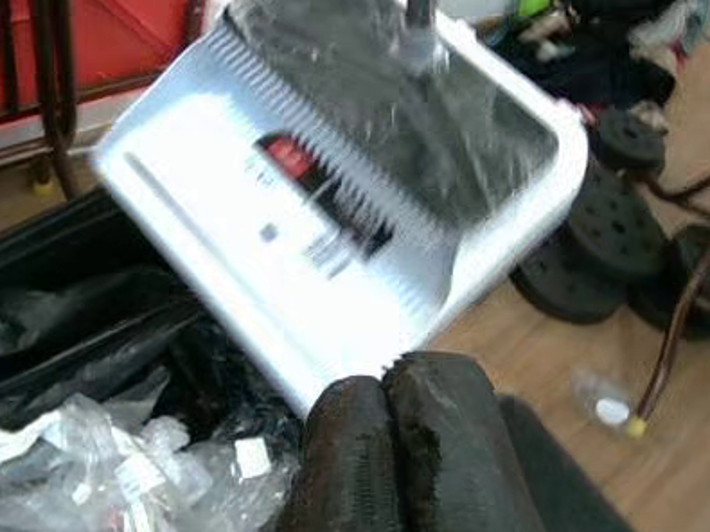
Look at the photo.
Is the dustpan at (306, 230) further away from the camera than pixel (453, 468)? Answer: yes
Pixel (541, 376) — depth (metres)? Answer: 1.085 metres
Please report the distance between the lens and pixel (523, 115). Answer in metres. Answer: 0.520 metres
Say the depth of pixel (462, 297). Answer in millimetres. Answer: 490 millimetres
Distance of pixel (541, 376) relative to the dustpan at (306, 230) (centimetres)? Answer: 65.1 centimetres
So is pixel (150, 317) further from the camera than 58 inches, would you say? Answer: no
